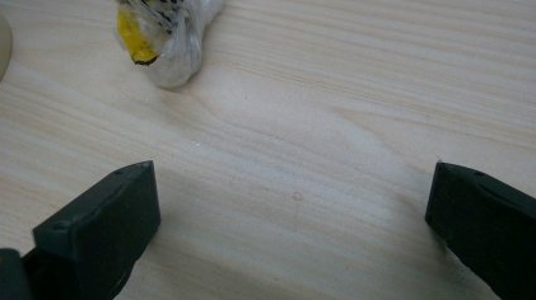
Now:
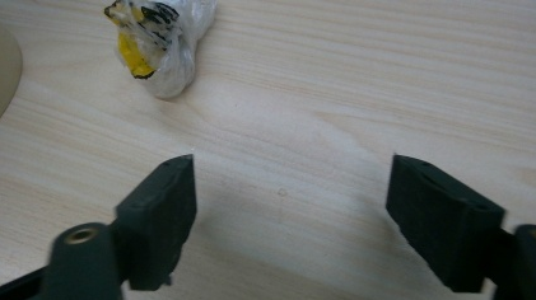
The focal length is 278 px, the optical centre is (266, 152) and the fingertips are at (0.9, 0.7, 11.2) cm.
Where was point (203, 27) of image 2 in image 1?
[211, 12]
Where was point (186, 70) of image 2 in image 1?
[192, 57]
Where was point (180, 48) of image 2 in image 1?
[186, 33]
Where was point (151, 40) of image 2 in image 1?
[154, 20]
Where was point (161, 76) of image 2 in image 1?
[164, 63]
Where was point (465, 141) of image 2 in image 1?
[500, 145]
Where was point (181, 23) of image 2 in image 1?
[188, 4]
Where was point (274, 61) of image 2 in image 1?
[288, 51]
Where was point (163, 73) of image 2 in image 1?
[167, 59]
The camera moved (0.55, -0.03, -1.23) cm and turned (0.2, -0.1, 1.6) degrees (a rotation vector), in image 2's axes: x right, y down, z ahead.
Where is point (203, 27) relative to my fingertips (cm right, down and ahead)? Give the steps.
Match in image 1: (211, 12)
Lens distortion: small
Corrected for the turn = (211, 12) rotated by (-0.2, 0.1, -1.6) degrees = (208, 15)
Parallax in y = 15 - 27 = -12 px
Pixels from centre = 15 - 152 = -137 px
Depth = (focal length * move down - pixels from centre * move ahead) / parallax = (278 * (-0.03) - (-137) * (-1.23)) / (-12) = (-8.34 - 168.51) / (-12) = -176.85 / (-12) = 14.7 cm
Right of the camera = (x - centre x) * depth / focal length = (203 - 266) * 14.7 / 278 = -3.3 cm
Down from the camera = (y - centre y) * depth / focal length = (27 - 152) * 14.7 / 278 = -6.6 cm
From the fingertips = (right, down, depth) - fingertips = (-3.3, -6.6, 14.7) - (0.9, 0.7, 11.2) = (-4.2, -7.3, 3.5) cm
Between the fingers? no
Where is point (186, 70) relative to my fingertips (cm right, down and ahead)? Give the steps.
Match in image 1: (192, 57)
Lens distortion: small
Corrected for the turn = (192, 57) rotated by (-0.2, 0.1, -1.6) degrees = (190, 60)
Parallax in y = 60 - 70 = -10 px
Pixels from centre = 60 - 152 = -92 px
Depth = (focal length * move down - pixels from centre * move ahead) / parallax = (278 * (-0.03) - (-92) * (-1.23)) / (-10) = (-8.34 - 113.16) / (-10) = -121.5 / (-10) = 12.2 cm
Right of the camera = (x - centre x) * depth / focal length = (186 - 266) * 12.2 / 278 = -3.5 cm
Down from the camera = (y - centre y) * depth / focal length = (70 - 152) * 12.2 / 278 = -3.6 cm
From the fingertips = (right, down, depth) - fingertips = (-3.5, -3.6, 12.2) - (0.9, 0.7, 11.2) = (-4.4, -4.3, 1.0) cm
Between the fingers? no
